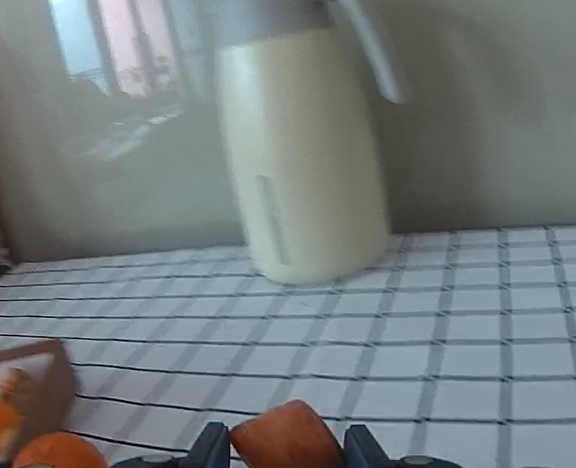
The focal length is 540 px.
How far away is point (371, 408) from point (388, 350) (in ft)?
0.206

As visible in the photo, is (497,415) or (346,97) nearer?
(497,415)

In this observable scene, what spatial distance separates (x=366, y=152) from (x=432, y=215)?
13.7 cm

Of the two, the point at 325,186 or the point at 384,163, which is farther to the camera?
the point at 384,163

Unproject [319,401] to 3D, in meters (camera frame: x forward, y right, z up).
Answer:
(0.324, 0.020, -0.102)

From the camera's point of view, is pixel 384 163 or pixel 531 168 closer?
pixel 531 168

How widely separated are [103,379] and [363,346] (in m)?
0.203

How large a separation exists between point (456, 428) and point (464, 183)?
12.48 inches

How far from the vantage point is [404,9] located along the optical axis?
49.5cm

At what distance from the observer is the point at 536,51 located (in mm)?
465

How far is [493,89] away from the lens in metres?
0.492

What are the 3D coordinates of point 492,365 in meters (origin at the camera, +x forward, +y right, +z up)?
(0.319, 0.128, -0.079)

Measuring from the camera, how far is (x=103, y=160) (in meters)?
0.679

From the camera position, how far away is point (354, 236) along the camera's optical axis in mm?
466

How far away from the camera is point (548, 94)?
47.5cm

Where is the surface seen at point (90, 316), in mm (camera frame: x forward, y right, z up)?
(519, -198, -79)

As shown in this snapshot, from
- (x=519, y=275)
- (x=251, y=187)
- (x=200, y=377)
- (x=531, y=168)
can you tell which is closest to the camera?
(x=200, y=377)

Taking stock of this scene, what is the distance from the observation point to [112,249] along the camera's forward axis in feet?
2.385

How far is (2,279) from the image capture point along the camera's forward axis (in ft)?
2.309

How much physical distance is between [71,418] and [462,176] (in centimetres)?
42.3

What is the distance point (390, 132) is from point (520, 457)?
0.369m

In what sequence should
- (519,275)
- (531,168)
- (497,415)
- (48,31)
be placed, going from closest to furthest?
(497,415) → (519,275) → (531,168) → (48,31)

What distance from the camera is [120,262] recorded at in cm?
65.0
